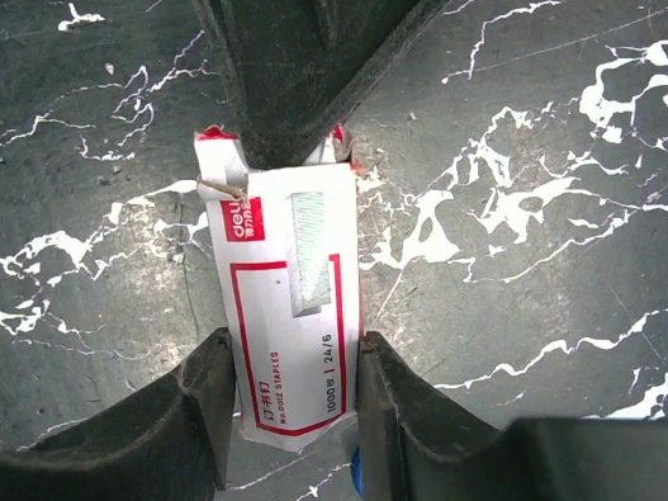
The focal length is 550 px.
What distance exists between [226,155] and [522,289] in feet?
0.474

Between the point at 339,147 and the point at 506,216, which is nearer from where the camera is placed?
the point at 339,147

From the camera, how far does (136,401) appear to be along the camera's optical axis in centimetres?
9.2

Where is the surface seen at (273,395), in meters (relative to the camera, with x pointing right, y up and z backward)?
(-0.015, -0.034, -0.129)

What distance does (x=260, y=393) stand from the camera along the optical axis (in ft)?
0.431

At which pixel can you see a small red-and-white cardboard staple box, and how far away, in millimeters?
[287, 298], 124 millimeters

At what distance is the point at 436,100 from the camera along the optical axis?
210mm

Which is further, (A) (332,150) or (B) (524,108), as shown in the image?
(B) (524,108)

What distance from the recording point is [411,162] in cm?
21.1

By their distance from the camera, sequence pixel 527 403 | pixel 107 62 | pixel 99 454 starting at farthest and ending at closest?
pixel 527 403 > pixel 107 62 > pixel 99 454

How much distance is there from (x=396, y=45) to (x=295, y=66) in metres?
0.019

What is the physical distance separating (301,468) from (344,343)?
11.0 centimetres

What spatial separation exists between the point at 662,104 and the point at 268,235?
7.11 inches

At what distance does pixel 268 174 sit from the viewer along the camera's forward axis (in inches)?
4.64

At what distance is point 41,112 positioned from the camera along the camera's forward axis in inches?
7.81

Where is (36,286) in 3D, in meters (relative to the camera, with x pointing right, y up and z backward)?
(-0.112, -0.013, -0.203)

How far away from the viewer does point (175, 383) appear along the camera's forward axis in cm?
10.2

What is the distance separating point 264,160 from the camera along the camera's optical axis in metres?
0.120
